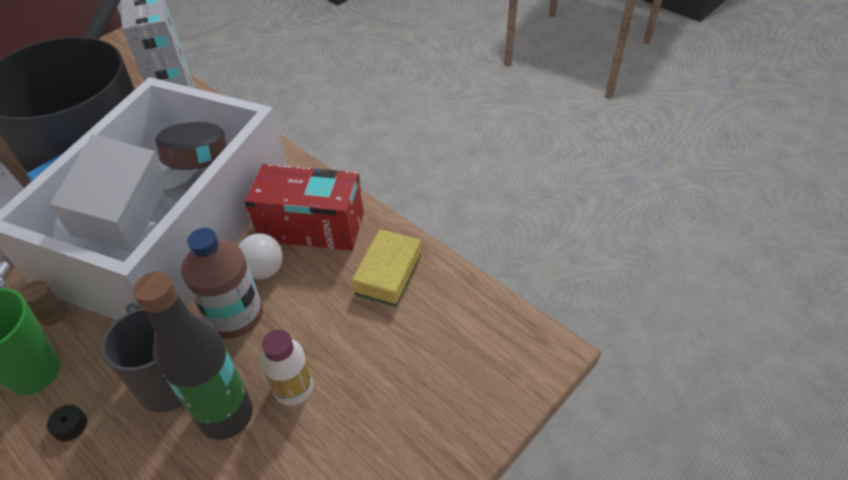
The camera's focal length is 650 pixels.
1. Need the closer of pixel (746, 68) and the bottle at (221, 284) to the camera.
bottle at (221, 284)
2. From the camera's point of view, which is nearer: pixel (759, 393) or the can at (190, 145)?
can at (190, 145)
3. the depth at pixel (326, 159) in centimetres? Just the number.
201
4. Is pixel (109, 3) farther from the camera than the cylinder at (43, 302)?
yes
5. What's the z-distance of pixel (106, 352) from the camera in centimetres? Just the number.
65
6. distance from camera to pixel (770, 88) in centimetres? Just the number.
219
